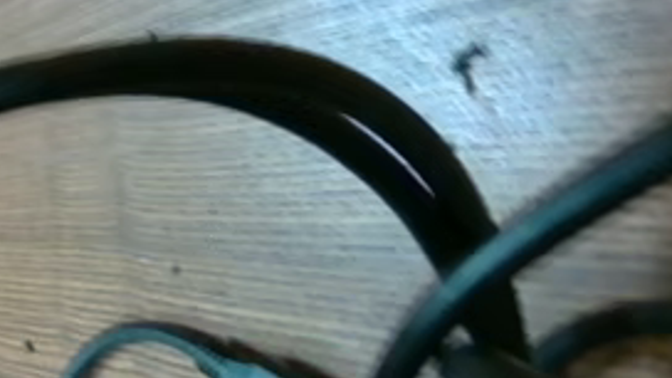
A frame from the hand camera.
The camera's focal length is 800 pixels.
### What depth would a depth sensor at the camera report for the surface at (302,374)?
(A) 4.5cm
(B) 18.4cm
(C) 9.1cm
(B)

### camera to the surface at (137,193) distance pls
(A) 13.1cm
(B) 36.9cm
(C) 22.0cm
(C)

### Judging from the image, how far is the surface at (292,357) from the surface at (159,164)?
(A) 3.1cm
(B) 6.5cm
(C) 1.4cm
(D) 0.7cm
(B)

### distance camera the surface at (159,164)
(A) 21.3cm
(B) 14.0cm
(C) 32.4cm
(A)

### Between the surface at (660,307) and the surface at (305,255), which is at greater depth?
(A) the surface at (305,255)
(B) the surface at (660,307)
(A)

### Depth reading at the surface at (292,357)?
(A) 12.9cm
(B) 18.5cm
(B)

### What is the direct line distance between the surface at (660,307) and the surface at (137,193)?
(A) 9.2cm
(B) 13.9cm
(B)

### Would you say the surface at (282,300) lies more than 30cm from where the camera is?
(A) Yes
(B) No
(B)

